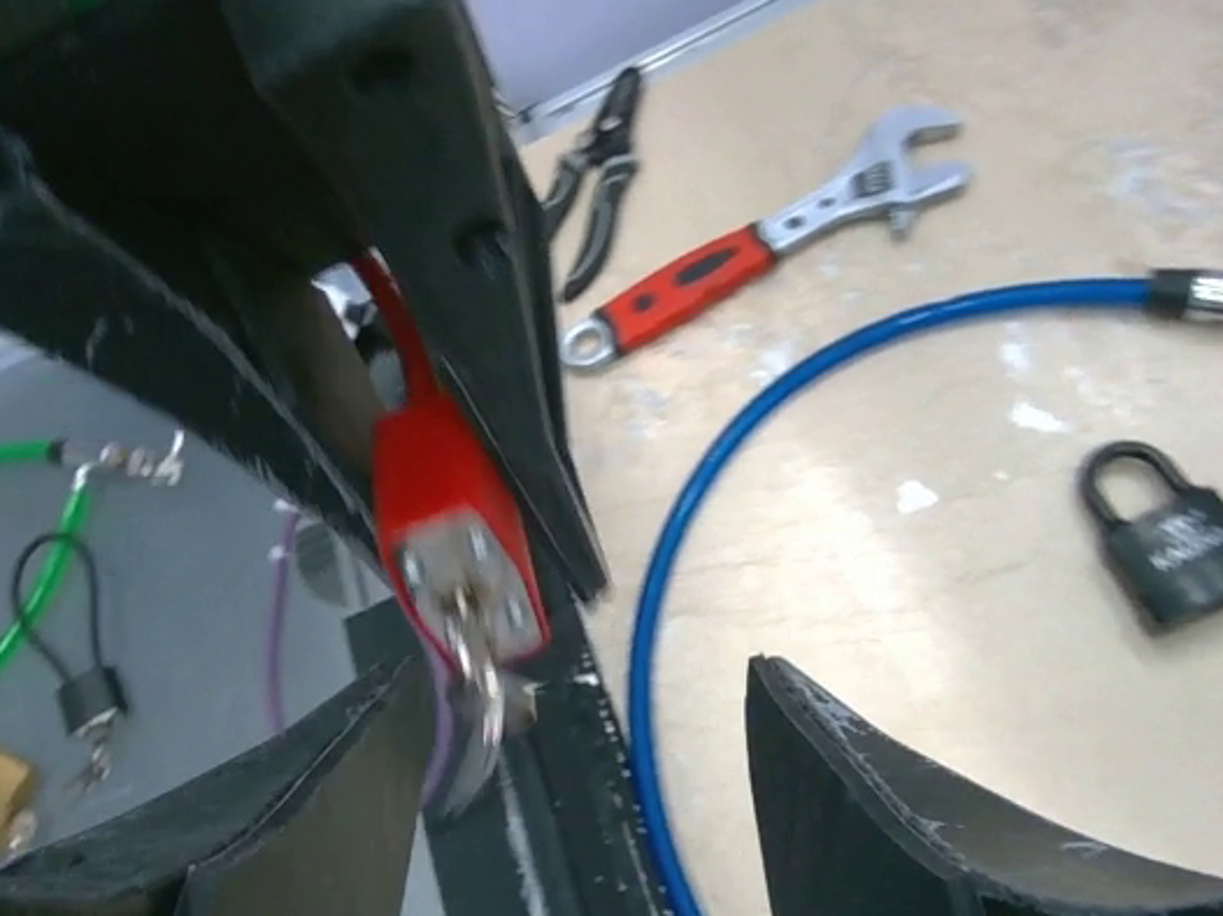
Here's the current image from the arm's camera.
After a quarter turn clockwise, is the black padlock located at <1193, 563> below or above the pliers located at <605, 152>?
Answer: Below.
Taking image rows numbered from the top, is the row of the black padlock located at <1193, 563> minus the row of the pliers located at <605, 152> positive or negative?
Answer: Positive.
Tap the pliers located at <605, 152> on its right side, camera view. Does the pliers located at <605, 152> end up closer or farther, relative to the black padlock located at <1193, 563>?
Answer: Farther.
If the arm drove the camera straight at either of the black padlock located at <1193, 563> or the pliers located at <605, 152> at the same speed, which would leave more time to stop before impact?
Answer: The pliers.
